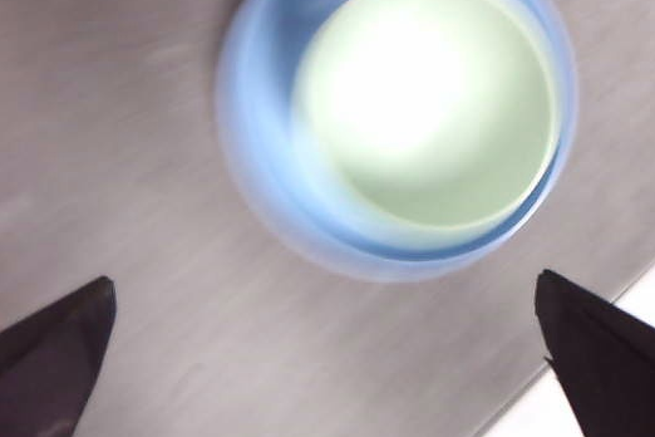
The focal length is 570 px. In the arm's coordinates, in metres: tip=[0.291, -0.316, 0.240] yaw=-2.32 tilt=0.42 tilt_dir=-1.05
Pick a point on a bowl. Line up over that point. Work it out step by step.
Bowl: at (426, 102)
Going straight down, the gripper lands at: (282, 218)
Offset right in the picture ≈ 0.087 m
Offset up in the picture ≈ 0.070 m
Picture right, in the arm's axes = (cos(yaw), sin(yaw)) = (cos(-2.32), sin(-2.32)) = (-0.681, -0.732)
Picture up, in the arm's axes = (-sin(yaw), cos(yaw)) = (0.732, -0.681)
Move = offset right × picture right + offset up × picture up = 0.087 × (-0.681, -0.732) + 0.070 × (0.732, -0.681) = (-0.008, -0.111) m
Goal = tip + move = (0.291, -0.316) + (-0.008, -0.111) = (0.283, -0.427) m
Length of the move = √((-0.008)² + (-0.111)²) = 0.111 m
Already lined up (within 0.02 m)? 0.111 ≥ 0.02, so no
